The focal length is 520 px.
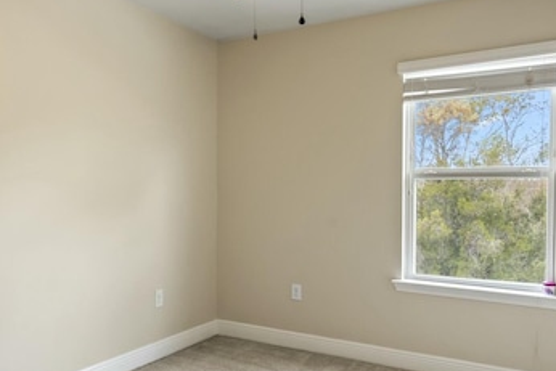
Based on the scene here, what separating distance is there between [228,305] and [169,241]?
33.4 inches

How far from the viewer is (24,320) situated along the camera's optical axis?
105 inches

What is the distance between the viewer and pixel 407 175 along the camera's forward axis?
363 cm

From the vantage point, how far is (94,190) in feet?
10.3

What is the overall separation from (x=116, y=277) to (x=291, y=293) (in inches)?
54.0

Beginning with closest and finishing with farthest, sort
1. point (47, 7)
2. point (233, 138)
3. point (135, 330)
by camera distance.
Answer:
point (47, 7) → point (135, 330) → point (233, 138)

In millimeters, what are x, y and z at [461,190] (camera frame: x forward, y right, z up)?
(3497, 1182, -35)

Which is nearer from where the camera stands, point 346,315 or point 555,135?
point 555,135

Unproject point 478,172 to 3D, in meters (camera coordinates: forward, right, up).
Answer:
(3.43, 1.26, 0.08)

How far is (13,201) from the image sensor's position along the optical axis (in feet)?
8.61

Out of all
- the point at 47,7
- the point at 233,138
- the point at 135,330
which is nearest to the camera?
the point at 47,7

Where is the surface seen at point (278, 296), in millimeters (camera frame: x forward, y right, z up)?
(4039, -4, -867)

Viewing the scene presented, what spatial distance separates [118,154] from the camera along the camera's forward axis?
3.31 m

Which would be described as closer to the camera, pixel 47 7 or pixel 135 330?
pixel 47 7

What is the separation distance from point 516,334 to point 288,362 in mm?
1449

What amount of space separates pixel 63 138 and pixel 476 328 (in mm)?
2781

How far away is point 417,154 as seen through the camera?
363 centimetres

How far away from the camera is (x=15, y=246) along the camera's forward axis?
8.63 feet

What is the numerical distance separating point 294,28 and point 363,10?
0.57m

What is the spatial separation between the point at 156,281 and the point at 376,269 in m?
1.56

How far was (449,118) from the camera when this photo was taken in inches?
139

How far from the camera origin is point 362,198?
372cm

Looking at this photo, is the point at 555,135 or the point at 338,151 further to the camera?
the point at 338,151
